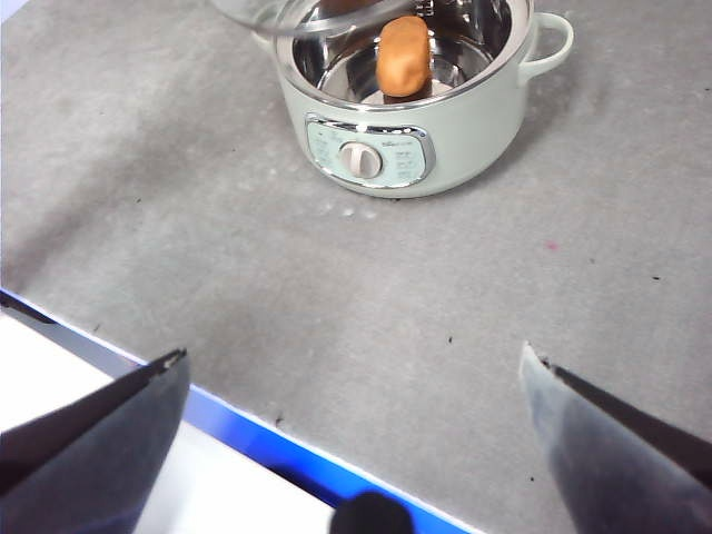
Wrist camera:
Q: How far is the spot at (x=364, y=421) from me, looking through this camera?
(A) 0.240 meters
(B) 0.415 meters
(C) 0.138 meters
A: B
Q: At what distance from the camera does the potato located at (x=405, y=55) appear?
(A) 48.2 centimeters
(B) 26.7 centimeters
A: A
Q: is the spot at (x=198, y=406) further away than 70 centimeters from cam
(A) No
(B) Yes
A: A
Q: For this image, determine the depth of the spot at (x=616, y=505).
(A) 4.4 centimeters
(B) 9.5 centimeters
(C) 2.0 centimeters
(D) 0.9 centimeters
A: B
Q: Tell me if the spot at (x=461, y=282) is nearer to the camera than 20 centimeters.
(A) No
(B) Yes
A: A
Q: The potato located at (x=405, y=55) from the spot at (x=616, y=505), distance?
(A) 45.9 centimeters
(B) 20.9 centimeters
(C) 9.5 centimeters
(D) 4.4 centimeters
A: A
